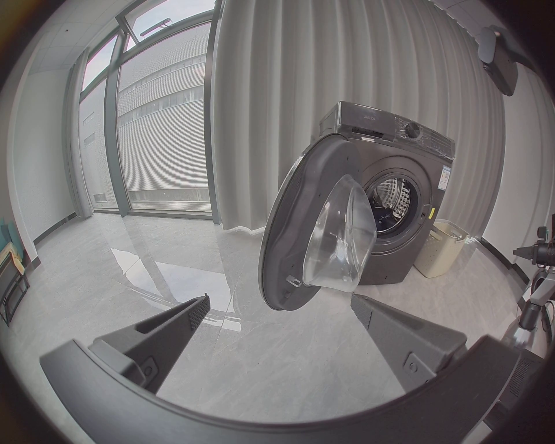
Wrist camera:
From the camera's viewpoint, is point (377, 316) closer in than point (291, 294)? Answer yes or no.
Yes.
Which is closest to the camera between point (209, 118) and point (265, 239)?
Point (265, 239).
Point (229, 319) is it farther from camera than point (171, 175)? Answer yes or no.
No.
